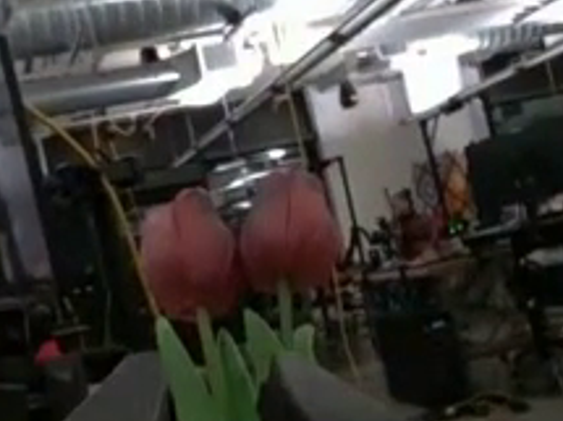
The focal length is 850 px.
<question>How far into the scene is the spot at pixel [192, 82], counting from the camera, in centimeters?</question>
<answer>565.4</answer>
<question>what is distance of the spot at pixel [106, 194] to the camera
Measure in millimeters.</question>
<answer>1431</answer>
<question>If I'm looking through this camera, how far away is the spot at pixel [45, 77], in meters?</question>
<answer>5.435</answer>
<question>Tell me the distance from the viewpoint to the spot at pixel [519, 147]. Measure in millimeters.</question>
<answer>5049</answer>
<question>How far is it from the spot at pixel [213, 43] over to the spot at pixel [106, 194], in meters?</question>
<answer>4.266</answer>
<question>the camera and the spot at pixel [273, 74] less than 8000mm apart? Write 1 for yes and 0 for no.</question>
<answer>1</answer>
